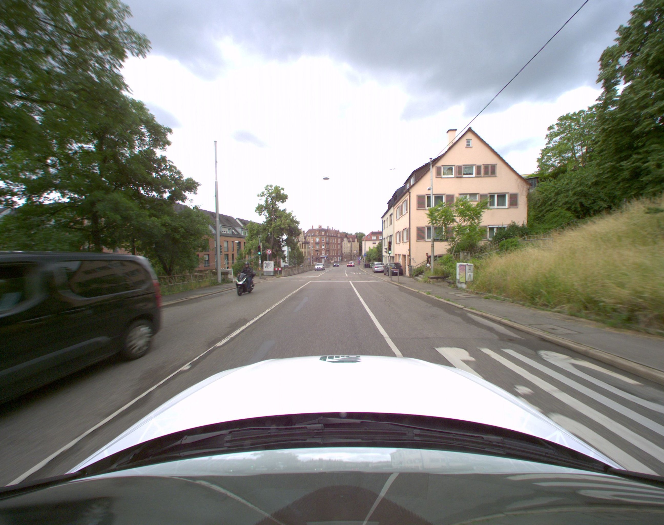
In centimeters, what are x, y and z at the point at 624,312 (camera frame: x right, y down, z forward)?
(619, 110, 534)

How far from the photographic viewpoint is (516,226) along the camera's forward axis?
872 inches

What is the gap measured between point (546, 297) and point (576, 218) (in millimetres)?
21866

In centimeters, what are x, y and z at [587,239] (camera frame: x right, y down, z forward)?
(1204, -101, 1194)

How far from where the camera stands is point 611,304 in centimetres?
560

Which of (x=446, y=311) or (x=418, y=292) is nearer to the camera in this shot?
(x=446, y=311)

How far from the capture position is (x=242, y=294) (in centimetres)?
1267

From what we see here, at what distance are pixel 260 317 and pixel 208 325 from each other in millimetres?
1352

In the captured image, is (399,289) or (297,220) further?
(297,220)

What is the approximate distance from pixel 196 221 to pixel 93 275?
1351 centimetres

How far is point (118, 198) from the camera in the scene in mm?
11119

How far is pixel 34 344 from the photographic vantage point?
2.70m

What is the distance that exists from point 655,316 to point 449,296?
235 inches

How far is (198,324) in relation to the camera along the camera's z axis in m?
6.65

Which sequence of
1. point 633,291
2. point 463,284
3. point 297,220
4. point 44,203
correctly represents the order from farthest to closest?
point 297,220
point 44,203
point 463,284
point 633,291

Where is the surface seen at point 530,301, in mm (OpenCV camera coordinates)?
(6323, 1303, 8116)

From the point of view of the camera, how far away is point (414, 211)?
23433 mm

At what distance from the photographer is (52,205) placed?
1342 centimetres

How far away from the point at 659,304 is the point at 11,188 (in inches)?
869

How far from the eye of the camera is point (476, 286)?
37.4ft

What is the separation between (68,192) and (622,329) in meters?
21.0

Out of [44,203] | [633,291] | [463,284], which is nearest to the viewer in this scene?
[633,291]

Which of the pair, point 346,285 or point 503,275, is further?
point 346,285
